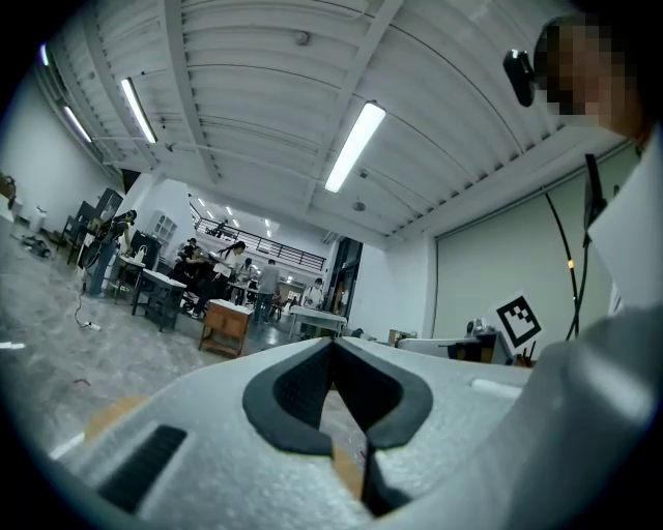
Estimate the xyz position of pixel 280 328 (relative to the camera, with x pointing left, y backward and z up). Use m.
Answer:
(1.391, -3.807, -1.845)

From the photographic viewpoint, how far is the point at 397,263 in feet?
9.568

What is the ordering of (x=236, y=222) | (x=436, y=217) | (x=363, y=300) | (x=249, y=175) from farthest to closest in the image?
(x=236, y=222), (x=363, y=300), (x=249, y=175), (x=436, y=217)

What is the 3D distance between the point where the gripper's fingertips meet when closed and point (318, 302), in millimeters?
3831

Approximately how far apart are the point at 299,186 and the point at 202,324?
9.249ft

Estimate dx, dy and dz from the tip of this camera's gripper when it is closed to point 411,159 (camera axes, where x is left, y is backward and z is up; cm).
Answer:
(-92.7, -143.9, 123.3)

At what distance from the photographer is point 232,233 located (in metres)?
5.058

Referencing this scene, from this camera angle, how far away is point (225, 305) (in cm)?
192.5

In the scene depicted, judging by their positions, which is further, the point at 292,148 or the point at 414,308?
the point at 414,308

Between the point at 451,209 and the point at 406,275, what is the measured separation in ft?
4.210

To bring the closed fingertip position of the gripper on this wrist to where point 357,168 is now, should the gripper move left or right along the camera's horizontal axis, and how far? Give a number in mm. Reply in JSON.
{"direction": "right", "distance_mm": 325}

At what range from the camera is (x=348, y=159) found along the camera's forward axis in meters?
1.446

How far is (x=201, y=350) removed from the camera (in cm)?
163.6

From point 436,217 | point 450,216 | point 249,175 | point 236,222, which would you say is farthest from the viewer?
point 236,222

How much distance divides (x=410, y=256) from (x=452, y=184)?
1.341 meters

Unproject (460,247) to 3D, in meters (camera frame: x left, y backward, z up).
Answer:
(-1.857, -1.896, 0.164)

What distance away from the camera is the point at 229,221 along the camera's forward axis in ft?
16.442

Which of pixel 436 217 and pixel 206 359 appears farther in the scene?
pixel 436 217

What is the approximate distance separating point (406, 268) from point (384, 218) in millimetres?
1005

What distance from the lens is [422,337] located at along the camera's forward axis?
1829mm

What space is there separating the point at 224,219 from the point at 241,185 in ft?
10.828

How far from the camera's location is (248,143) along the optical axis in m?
1.729

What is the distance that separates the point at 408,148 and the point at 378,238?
208.0 centimetres

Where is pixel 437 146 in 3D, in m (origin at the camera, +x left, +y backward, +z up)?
(-1.136, -1.278, 1.226)

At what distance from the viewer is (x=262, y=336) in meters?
2.699

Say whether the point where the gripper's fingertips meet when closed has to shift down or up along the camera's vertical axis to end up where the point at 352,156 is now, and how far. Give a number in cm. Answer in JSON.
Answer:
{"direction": "up", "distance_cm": 108.6}
